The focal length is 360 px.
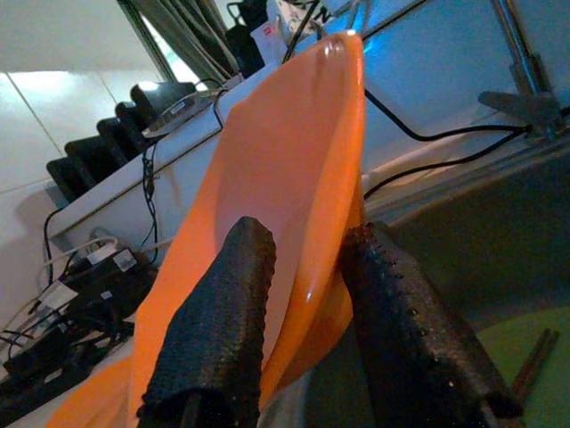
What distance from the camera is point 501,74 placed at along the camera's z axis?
421 mm

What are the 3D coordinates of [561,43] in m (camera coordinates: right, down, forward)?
(0.310, -0.185, 0.400)

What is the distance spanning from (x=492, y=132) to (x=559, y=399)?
11.57 inches

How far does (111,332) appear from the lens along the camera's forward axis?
21.17 inches

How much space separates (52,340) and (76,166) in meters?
0.39

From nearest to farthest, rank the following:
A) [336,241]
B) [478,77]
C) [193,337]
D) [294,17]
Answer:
[193,337], [336,241], [478,77], [294,17]

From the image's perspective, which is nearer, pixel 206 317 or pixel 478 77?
pixel 206 317

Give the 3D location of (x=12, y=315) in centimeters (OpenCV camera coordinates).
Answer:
(-52.8, 20.7, 67.9)

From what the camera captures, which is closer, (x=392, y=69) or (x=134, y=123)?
(x=392, y=69)

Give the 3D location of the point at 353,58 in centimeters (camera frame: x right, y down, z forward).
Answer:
(2.1, -4.7, 11.1)

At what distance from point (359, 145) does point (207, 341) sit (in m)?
0.06

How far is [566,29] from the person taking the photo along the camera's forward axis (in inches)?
15.51

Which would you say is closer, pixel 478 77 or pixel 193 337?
pixel 193 337

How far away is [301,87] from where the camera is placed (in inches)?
6.78

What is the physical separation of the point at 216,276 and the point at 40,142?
39.64 inches

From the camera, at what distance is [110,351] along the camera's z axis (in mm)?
516

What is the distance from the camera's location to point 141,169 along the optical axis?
24.91 inches

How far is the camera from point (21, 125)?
84.9 centimetres

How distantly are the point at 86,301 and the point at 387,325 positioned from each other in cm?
71.7

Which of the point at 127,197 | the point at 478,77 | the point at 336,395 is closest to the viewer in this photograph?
the point at 336,395

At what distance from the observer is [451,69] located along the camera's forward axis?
0.44 meters

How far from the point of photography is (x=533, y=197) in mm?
375
